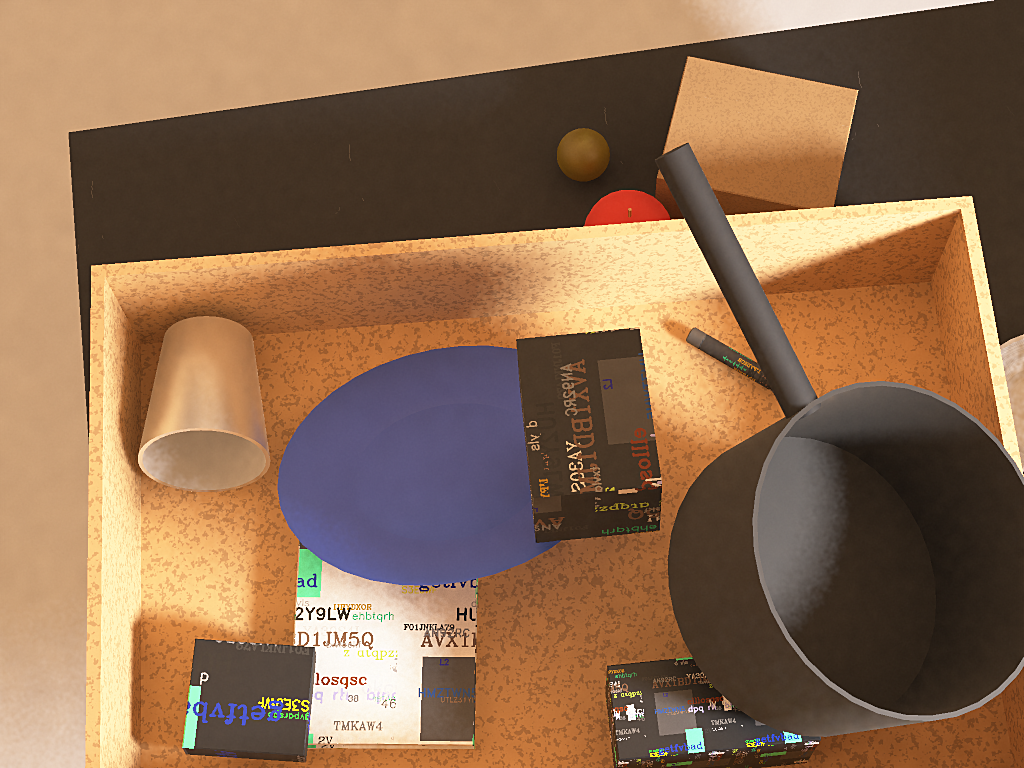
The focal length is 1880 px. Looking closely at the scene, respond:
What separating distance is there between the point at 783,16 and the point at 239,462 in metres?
1.417

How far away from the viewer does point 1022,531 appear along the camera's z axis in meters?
1.144

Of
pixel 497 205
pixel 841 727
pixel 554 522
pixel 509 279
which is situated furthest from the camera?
pixel 497 205

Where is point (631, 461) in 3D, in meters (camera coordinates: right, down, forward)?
(0.074, 0.048, 1.171)

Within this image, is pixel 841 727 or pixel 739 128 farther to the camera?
pixel 739 128

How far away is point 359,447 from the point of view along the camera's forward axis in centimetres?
132.2

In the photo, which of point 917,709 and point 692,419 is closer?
point 917,709

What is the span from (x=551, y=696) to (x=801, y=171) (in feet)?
1.351

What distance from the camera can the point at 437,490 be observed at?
1.280 metres

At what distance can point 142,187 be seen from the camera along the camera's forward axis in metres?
1.437

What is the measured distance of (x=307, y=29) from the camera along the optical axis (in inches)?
99.85

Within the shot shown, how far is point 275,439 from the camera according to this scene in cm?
135.4

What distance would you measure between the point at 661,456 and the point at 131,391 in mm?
379

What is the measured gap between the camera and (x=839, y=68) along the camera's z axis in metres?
1.457

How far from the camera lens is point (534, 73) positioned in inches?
57.64

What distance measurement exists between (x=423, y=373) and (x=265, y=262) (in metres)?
0.153

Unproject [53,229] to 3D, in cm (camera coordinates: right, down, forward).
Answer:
(-59.3, -20.0, 243.5)
